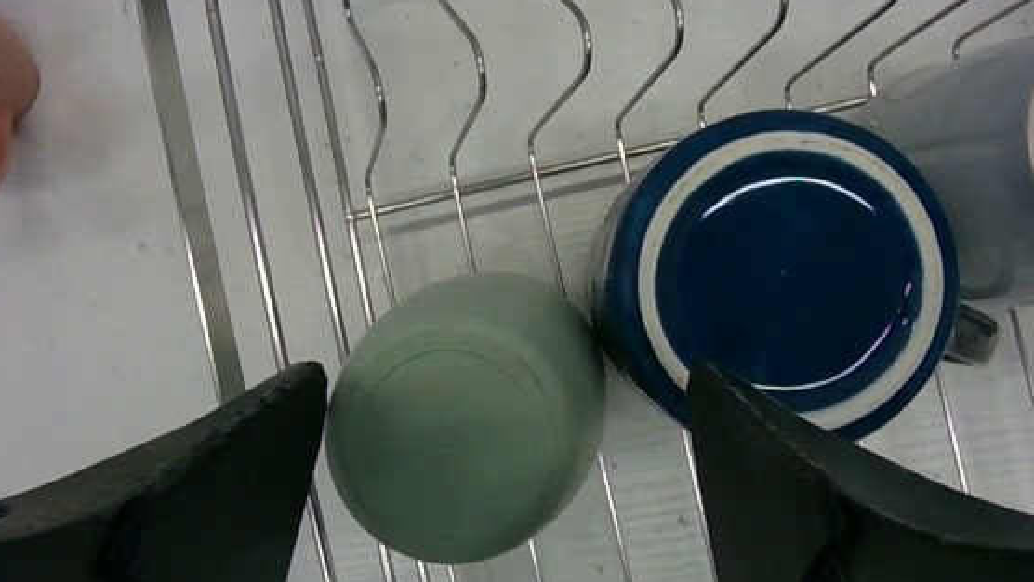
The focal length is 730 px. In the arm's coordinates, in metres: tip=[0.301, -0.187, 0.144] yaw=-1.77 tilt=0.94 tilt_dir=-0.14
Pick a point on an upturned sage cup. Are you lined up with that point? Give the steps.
Upturned sage cup: at (467, 441)
Where the gripper would land if it went straight down: (499, 417)
Error right in the image: about -0.005 m
Error up in the image: about -0.005 m
Image right, in the arm's axes = (cos(yaw), sin(yaw)) = (cos(-1.77), sin(-1.77)) = (-0.198, -0.980)
Image up, in the arm's axes = (-sin(yaw), cos(yaw)) = (0.980, -0.198)
Move = error right * image right + error up * image up = -0.005 * (-0.198, -0.980) + (-0.005) * (0.980, -0.198) = (-0.004, 0.006) m
Target = tip + move = (0.301, -0.187) + (-0.004, 0.006) = (0.297, -0.181) m
Length of the move = sqrt((-0.004)^2 + 0.006^2) = 0.007 m
Lined up (within 0.02 m)? 0.007 < 0.02, so yes
